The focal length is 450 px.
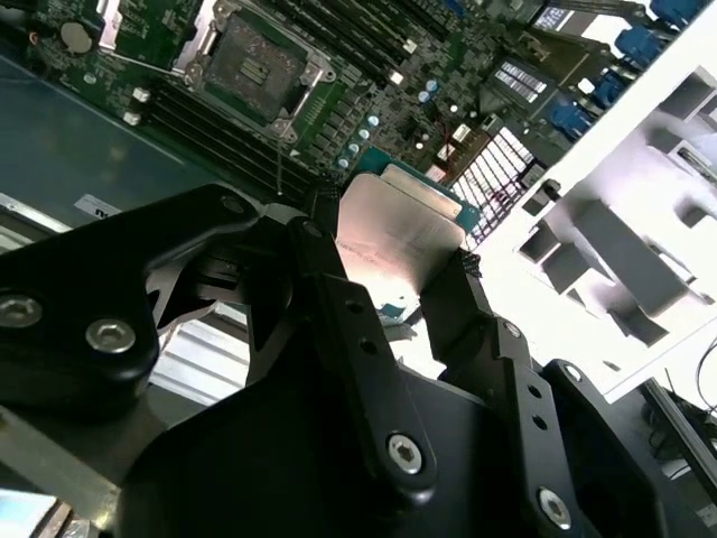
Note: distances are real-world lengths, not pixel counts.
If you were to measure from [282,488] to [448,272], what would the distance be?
100 millimetres

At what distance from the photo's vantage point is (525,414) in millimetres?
84

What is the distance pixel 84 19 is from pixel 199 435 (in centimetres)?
35.6

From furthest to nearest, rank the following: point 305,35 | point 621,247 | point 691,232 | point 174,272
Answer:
point 691,232 > point 621,247 > point 305,35 > point 174,272

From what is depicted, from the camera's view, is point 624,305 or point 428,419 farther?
point 624,305

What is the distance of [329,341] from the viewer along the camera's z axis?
0.254 ft

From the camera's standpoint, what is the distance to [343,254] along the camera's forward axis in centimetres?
14.7

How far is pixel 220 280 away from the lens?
102 millimetres

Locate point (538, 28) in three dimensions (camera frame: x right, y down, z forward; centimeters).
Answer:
(11.9, -15.6, 28.9)

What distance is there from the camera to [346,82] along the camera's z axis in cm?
32.7

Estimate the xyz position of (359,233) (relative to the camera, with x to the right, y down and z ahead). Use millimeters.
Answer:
(1, -11, 143)

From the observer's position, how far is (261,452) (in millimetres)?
62

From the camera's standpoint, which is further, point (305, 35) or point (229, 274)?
point (305, 35)

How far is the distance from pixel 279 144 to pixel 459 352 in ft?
0.881

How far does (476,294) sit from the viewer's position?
0.434 ft

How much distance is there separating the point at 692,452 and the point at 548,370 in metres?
1.408

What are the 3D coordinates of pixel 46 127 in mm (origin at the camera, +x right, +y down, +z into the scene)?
(-210, -95, 298)

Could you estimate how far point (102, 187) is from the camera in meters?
0.281

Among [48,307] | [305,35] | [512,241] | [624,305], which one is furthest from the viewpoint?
[624,305]

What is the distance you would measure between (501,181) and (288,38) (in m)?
0.180

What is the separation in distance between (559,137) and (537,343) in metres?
0.320

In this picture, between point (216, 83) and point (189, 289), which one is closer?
point (189, 289)

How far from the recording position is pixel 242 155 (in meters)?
0.357
